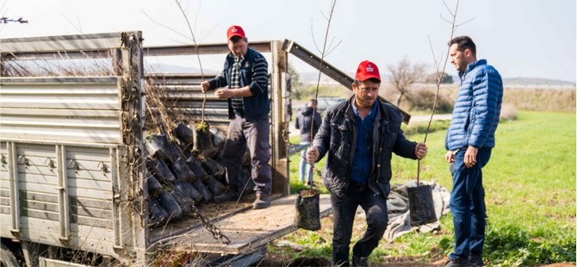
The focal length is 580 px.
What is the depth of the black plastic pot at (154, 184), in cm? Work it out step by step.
Opposite edges: (147, 175), (161, 191)
True size: about 20.3 cm
Apparent size = sqrt((161 - 147)^2 + (191 - 175)^2) = 21 px
Distance = focal length * true size / apparent size = 580 * 20.3 / 21 = 560.7 cm
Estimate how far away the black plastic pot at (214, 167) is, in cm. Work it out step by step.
Opposite edges: (201, 160), (224, 174)
True size: about 30.2 cm
Apparent size = sqrt((224 - 201)^2 + (174 - 160)^2) = 27 px
Distance = focal length * true size / apparent size = 580 * 30.2 / 27 = 648.7 cm
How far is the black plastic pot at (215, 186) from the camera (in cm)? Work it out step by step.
Opposite edges: (207, 176), (222, 194)
True size: about 26.6 cm
Apparent size = sqrt((222 - 207)^2 + (194 - 176)^2) = 23 px
Distance = focal length * true size / apparent size = 580 * 26.6 / 23 = 670.8 cm
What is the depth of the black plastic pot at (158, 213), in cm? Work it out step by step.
Opposite edges: (154, 200), (154, 226)
True size: about 24.4 cm
Apparent size = 226 - 200 = 26 px
Distance = focal length * true size / apparent size = 580 * 24.4 / 26 = 544.3 cm
